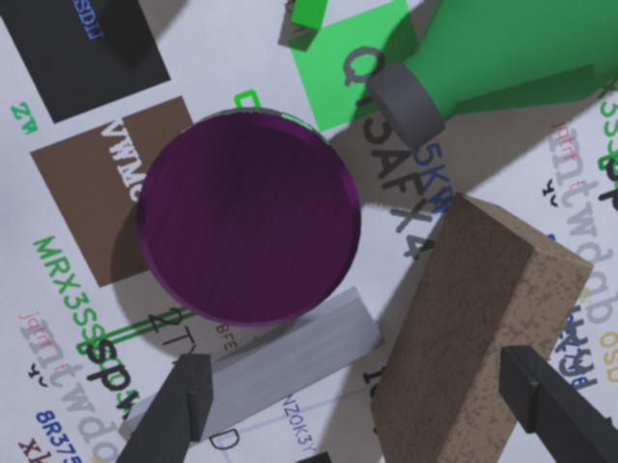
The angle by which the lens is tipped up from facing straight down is 17 degrees.
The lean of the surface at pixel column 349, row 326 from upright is 90 degrees.
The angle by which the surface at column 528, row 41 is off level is 31 degrees.
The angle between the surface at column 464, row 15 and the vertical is 39 degrees.
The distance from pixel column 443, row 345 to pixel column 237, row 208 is 9 cm.
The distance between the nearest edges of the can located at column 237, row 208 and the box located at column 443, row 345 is 4 cm.
